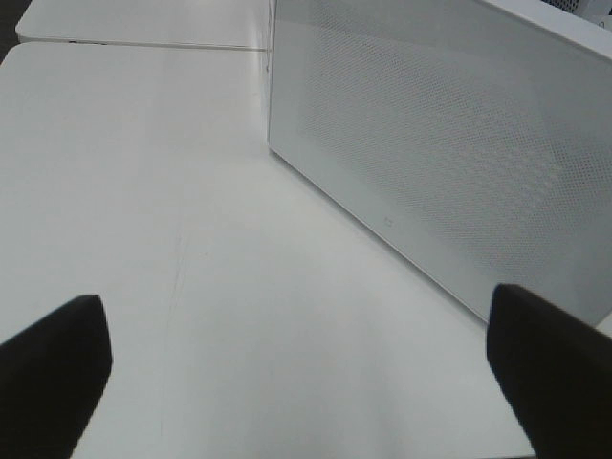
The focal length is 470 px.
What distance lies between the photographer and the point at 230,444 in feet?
1.109

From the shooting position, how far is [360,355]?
391mm

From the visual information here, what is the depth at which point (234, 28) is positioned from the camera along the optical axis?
737 millimetres

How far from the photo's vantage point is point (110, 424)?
341 millimetres

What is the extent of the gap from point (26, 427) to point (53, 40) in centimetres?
71.7

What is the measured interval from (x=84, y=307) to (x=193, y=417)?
10.84 inches

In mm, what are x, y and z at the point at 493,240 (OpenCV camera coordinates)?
(143, 24, 357)

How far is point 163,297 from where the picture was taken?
0.413m

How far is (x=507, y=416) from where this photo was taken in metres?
0.367

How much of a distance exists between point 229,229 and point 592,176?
311 mm

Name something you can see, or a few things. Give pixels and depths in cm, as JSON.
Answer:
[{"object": "microwave door", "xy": [448, 143], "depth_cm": 34.5}]

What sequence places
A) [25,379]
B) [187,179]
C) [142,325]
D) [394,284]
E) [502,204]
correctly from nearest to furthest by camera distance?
[25,379] < [502,204] < [142,325] < [394,284] < [187,179]

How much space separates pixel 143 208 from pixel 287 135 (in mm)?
165

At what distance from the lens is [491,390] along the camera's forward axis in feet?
1.245

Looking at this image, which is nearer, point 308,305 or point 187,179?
point 308,305

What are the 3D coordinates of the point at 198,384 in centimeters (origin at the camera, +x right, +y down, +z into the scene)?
(-8.1, 13.5, 36.4)

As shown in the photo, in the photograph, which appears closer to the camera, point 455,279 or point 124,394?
point 124,394

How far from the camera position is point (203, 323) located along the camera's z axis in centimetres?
39.9
